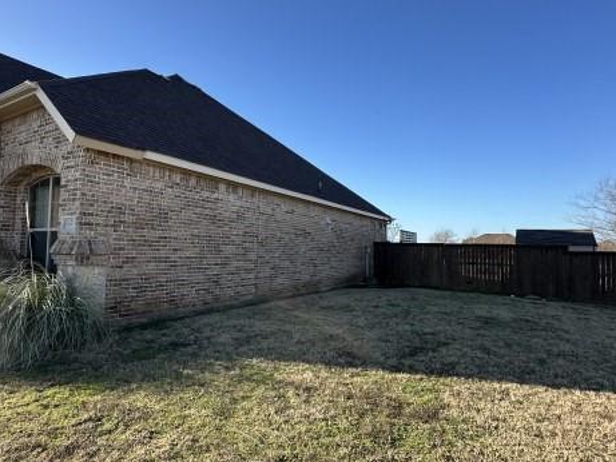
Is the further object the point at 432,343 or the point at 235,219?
the point at 235,219

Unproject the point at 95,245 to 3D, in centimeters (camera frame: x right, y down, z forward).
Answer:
(-327, 22, 529)

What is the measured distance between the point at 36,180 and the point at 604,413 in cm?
901

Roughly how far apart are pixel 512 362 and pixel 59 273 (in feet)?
21.3

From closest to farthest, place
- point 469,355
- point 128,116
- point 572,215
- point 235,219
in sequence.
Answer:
point 469,355 < point 128,116 < point 235,219 < point 572,215

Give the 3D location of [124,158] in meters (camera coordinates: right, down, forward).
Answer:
(-3.11, -1.23, 5.89)

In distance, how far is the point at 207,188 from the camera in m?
7.54

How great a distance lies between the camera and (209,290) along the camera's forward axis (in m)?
7.56

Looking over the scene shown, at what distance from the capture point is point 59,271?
5.26 m

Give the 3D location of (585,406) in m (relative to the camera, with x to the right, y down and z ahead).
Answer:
(2.52, 1.61, 3.60)

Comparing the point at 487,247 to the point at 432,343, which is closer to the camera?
the point at 432,343

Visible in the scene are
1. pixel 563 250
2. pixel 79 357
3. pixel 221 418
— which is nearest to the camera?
pixel 221 418

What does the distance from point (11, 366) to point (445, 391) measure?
4.71m

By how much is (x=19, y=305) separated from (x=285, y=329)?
381 cm

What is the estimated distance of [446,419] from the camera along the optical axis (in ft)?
10.3

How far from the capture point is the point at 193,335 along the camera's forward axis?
5430mm

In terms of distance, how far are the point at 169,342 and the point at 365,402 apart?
300 cm

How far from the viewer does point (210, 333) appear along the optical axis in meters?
5.63

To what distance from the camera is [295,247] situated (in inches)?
426

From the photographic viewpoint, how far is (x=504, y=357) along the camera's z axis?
513 cm

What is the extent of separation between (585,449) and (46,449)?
3.80m

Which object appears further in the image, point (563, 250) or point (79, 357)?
point (563, 250)

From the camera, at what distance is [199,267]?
7.29m
